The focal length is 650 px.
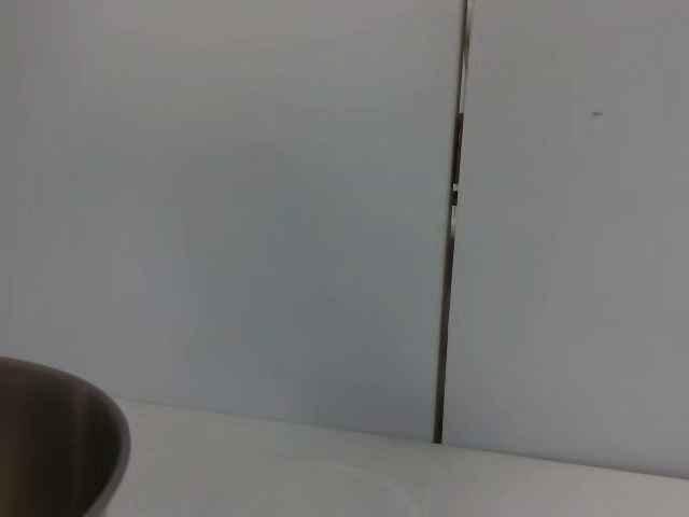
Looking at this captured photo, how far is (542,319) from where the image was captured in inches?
14.99

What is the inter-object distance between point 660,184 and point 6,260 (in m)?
0.431

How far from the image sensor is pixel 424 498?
1.133ft

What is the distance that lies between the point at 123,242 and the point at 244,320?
0.329ft

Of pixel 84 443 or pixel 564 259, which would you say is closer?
pixel 84 443

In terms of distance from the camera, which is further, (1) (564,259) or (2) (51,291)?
(2) (51,291)

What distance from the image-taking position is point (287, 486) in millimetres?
352

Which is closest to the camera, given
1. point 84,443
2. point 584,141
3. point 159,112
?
point 84,443

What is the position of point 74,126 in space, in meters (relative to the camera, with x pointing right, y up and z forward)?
(-0.185, 0.089, 0.441)

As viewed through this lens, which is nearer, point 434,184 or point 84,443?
point 84,443

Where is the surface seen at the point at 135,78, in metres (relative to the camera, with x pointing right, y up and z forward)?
(-0.140, 0.117, 0.424)

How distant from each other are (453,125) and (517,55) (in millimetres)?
50

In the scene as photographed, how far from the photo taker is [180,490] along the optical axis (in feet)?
1.131

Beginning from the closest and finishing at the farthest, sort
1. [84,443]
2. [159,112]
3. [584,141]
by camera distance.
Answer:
[84,443]
[584,141]
[159,112]

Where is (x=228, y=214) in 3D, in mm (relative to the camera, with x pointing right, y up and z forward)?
(-80, 29, 422)

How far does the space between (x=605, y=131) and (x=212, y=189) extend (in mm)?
238

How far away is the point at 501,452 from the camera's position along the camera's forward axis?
39.9 cm

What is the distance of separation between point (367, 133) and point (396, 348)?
0.438 feet

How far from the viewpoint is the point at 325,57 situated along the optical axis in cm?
38.9

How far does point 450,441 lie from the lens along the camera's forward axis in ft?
1.332

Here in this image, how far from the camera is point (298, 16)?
389 mm

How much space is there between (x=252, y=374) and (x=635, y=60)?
295 millimetres

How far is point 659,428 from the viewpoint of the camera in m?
0.374
